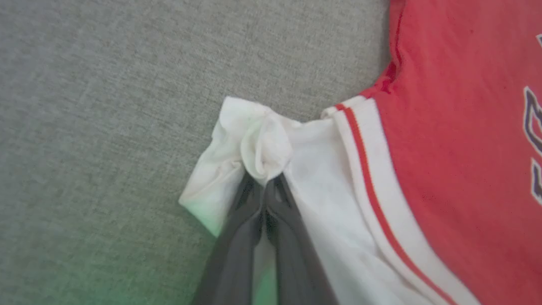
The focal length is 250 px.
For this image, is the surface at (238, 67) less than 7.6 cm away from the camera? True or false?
False.

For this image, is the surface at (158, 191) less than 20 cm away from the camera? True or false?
True.

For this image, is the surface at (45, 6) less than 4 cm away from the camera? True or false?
False.

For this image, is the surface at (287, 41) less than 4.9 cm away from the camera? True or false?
False.

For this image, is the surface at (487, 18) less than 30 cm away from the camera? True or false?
True.

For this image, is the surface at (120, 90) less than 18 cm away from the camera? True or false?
True.

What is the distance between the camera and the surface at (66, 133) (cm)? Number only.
7.8

